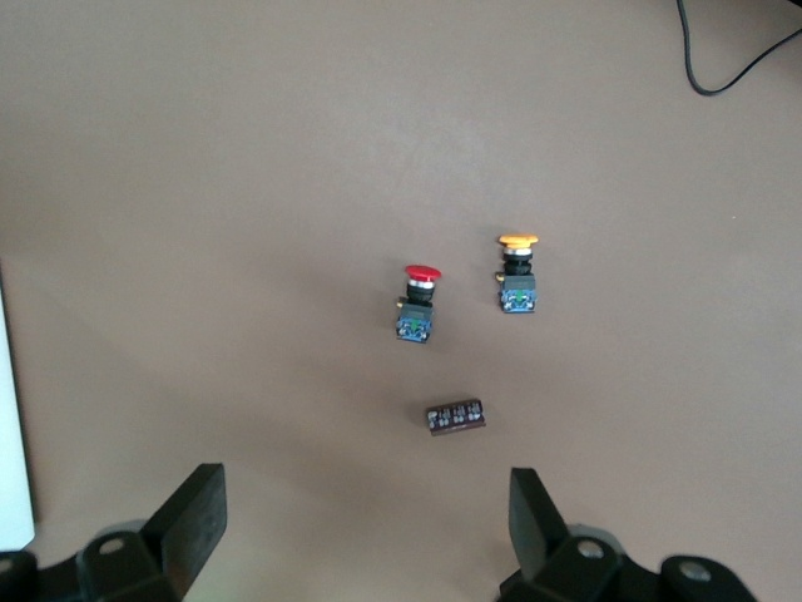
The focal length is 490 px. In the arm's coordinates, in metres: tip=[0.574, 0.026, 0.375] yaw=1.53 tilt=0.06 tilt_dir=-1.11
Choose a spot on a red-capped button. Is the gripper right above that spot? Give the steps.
Red-capped button: at (417, 306)
Going straight down, the gripper lands at: (408, 311)
Gap right in the picture ≈ 0.010 m
Gap up in the picture ≈ 0.005 m
Picture right, in the arm's axes = (cos(yaw), sin(yaw)) = (cos(1.53), sin(1.53)) = (0.041, 0.999)
Picture up, in the arm's axes = (-sin(yaw), cos(yaw)) = (-0.999, 0.041)
Move = gap right × picture right + gap up × picture up = 0.010 × (0.041, 0.999) + 0.005 × (-0.999, 0.041) = (-0.005, 0.010) m
Target = tip + move = (0.574, 0.026) + (-0.005, 0.010) = (0.569, 0.036) m
Length of the move = √((-0.005)² + 0.010²) = 0.011 m
Lined up (within 0.02 m)? 0.011 < 0.02, so yes
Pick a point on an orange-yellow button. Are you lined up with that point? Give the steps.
Orange-yellow button: at (516, 277)
Going straight down, the gripper lands at: (408, 311)
Gap right in the picture ≈ 0.112 m
Gap up in the picture ≈ 0.036 m
Picture right, in the arm's axes = (cos(yaw), sin(yaw)) = (cos(1.53), sin(1.53)) = (0.041, 0.999)
Picture up, in the arm's axes = (-sin(yaw), cos(yaw)) = (-0.999, 0.041)
Move = gap right × picture right + gap up × picture up = 0.112 × (0.041, 0.999) + 0.036 × (-0.999, 0.041) = (-0.031, 0.113) m
Target = tip + move = (0.574, 0.026) + (-0.031, 0.113) = (0.543, 0.139) m
Length of the move = √((-0.031)² + 0.113²) = 0.117 m
Lined up (within 0.02 m)? 0.117 ≥ 0.02, so no
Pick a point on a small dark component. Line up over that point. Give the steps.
Small dark component: at (454, 418)
Going straight down, the gripper lands at: (408, 311)
Gap right in the picture ≈ 0.049 m
Gap up in the picture ≈ -0.120 m
Picture right, in the arm's axes = (cos(yaw), sin(yaw)) = (cos(1.53), sin(1.53)) = (0.041, 0.999)
Picture up, in the arm's axes = (-sin(yaw), cos(yaw)) = (-0.999, 0.041)
Move = gap right × picture right + gap up × picture up = 0.049 × (0.041, 0.999) + (-0.120) × (-0.999, 0.041) = (0.122, 0.044) m
Target = tip + move = (0.574, 0.026) + (0.122, 0.044) = (0.696, 0.070) m
Length of the move = √(0.122² + 0.044²) = 0.130 m
Lined up to begin with (within 0.02 m)? 0.130 ≥ 0.02, so no
